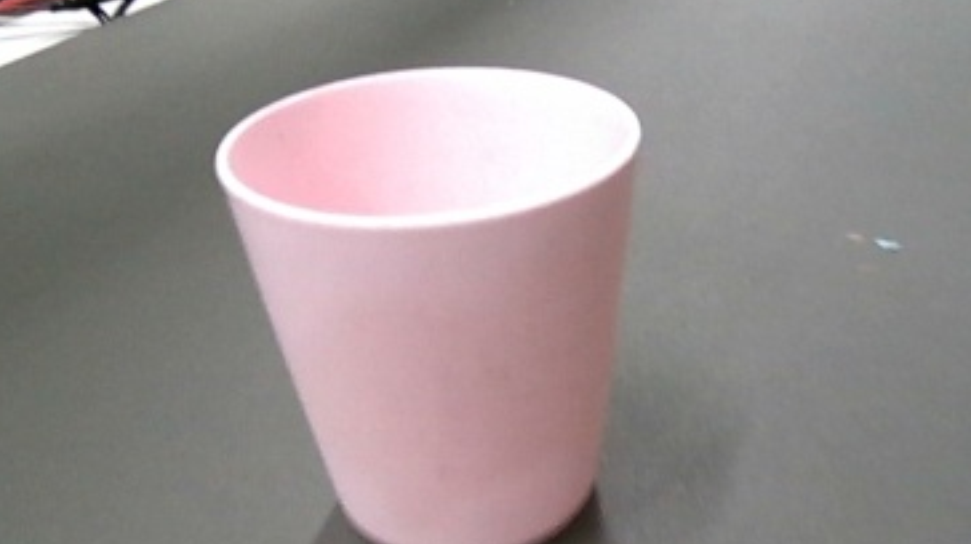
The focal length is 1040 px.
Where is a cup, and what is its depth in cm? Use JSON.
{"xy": [436, 308], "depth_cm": 16.7}
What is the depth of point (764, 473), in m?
0.232
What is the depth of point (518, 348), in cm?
17.7
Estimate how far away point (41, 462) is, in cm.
23.9
